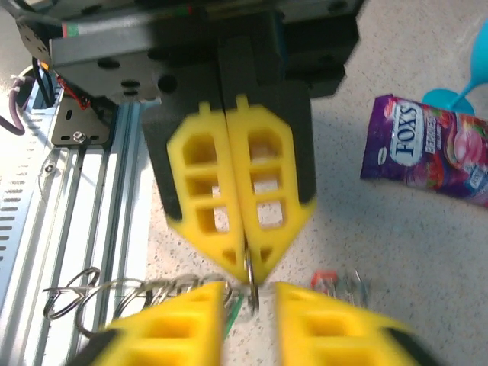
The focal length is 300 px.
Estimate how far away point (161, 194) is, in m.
0.10
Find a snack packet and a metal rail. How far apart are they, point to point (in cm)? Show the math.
Snack packet: pixel (424, 146), depth ≈ 35.6 cm
Metal rail: pixel (81, 216), depth ≈ 33.0 cm
Difference in the image plane ≈ 40.5 cm
Depth difference = 35.6 − 33.0 = 2.6 cm
Straight-line distance = √(difference in the image plane² + depth difference²) = √(40.5² + 2.6²) = 40.6 cm
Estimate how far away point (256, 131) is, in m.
0.10
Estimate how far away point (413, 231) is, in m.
0.34
